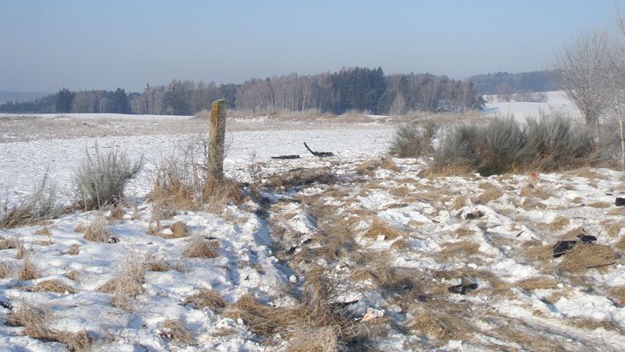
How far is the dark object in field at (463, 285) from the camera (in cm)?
496.9
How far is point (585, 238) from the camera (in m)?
5.816
